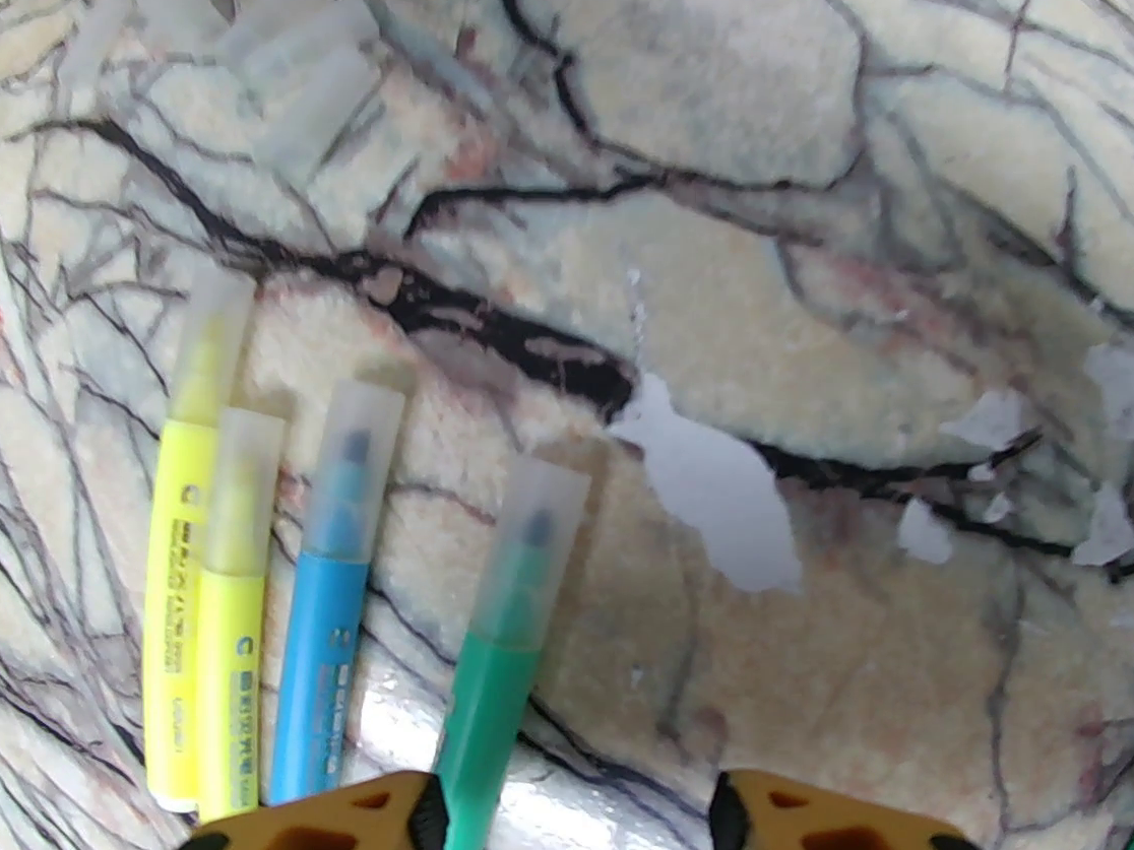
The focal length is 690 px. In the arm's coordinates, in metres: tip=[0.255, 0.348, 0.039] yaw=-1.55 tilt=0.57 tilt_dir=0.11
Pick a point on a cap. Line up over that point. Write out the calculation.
Cap: pixel (221, 301)
Where the gripper would land: (607, 675)
Offset right in the image ≈ -0.086 m
Offset up in the image ≈ 0.080 m
Image right, in the arm's axes = (cos(yaw), sin(yaw)) = (cos(-1.55), sin(-1.55)) = (0.021, -1.000)
Image up, in the arm's axes = (-sin(yaw), cos(yaw)) = (1.000, 0.021)
Move = offset right * image right + offset up * image up = -0.086 * (0.021, -1.000) + 0.080 * (1.000, 0.021) = (0.078, 0.088) m
Goal = tip + move = (0.255, 0.348) + (0.078, 0.088) = (0.333, 0.436) m
Distance to move = sqrt(0.078^2 + 0.088^2) = 0.118 m
Lined up to begin with (within 0.02 m)? 0.118 >= 0.02, so no
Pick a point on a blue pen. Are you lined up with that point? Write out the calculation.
Blue pen: pixel (365, 412)
Where the gripper would land: (607, 675)
Offset right in the image ≈ -0.047 m
Offset up in the image ≈ 0.053 m
Image right, in the arm's axes = (cos(yaw), sin(yaw)) = (cos(-1.55), sin(-1.55)) = (0.021, -1.000)
Image up, in the arm's axes = (-sin(yaw), cos(yaw)) = (1.000, 0.021)
Move = offset right * image right + offset up * image up = -0.047 * (0.021, -1.000) + 0.053 * (1.000, 0.021) = (0.052, 0.048) m
Goal = tip + move = (0.255, 0.348) + (0.052, 0.048) = (0.307, 0.396) m
Distance to move = sqrt(0.052^2 + 0.048^2) = 0.071 m
Lined up (within 0.02 m)? 0.071 >= 0.02, so no
